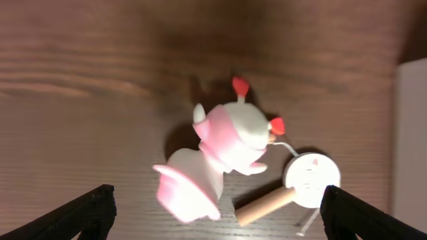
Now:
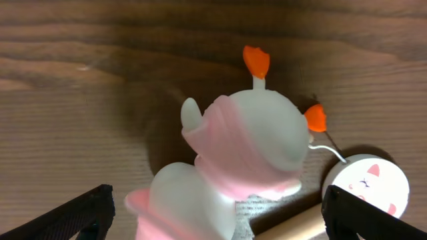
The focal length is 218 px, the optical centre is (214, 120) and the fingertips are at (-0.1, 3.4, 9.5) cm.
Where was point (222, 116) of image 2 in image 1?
[218, 116]
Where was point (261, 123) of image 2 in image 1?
[241, 120]
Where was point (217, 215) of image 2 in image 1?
[213, 178]
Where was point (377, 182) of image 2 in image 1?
[318, 170]
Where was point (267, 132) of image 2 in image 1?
[244, 126]
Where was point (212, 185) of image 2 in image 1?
[208, 159]
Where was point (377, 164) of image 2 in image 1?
[318, 158]
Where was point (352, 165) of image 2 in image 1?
[301, 158]
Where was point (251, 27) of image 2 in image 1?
[238, 66]
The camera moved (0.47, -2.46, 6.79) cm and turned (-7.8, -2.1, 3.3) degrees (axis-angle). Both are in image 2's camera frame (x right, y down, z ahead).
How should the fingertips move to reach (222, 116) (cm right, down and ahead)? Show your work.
Same point in image 1: (218, 116)
Lens distortion: small
With the camera's turn undone = (218, 116) rotated by (7.8, 2.1, -3.3) degrees = (225, 86)
Disparity in y = 86 - 116 = -30 px
Pixels from centre = 86 - 120 = -34 px
Depth = (focal length × move down - pixels from centre × move ahead) / disparity = (218 × (-2.46) - (-34) × 6.79) / (-30) = (-536.28 - (-230.86)) / (-30) = -305.42 / (-30) = 10.2 cm
Right of the camera = (x - centre x) × depth / focal length = (222 - 214) × 10.2 / 218 = 0.4 cm
Down from the camera = (y - centre y) × depth / focal length = (116 - 120) × 10.2 / 218 = -0.2 cm
From the fingertips = (right, down, depth) - fingertips = (0.4, -0.2, 10.2) - (-0.1, 3.4, 9.5) = (0.5, -3.6, 0.7) cm
Would closing now pinch that exact spot? no
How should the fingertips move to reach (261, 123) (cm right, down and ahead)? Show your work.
Same point in image 1: (241, 120)
Lens distortion: small
With the camera's turn undone = (241, 120) rotated by (7.8, 2.1, -3.3) degrees = (249, 88)
Disparity in y = 88 - 123 = -35 px
Pixels from centre = 88 - 120 = -32 px
Depth = (focal length × move down - pixels from centre × move ahead) / disparity = (218 × (-2.46) - (-32) × 6.79) / (-35) = (-536.28 - (-217.28)) / (-35) = -319 / (-35) = 9.1 cm
Right of the camera = (x - centre x) × depth / focal length = (261 - 214) × 9.1 / 218 = 2.0 cm
Down from the camera = (y - centre y) × depth / focal length = (123 - 120) × 9.1 / 218 = 0.1 cm
From the fingertips = (right, down, depth) - fingertips = (2.0, 0.1, 9.1) - (-0.1, 3.4, 9.5) = (2.1, -3.3, -0.4) cm
Would closing now pinch that exact spot? no
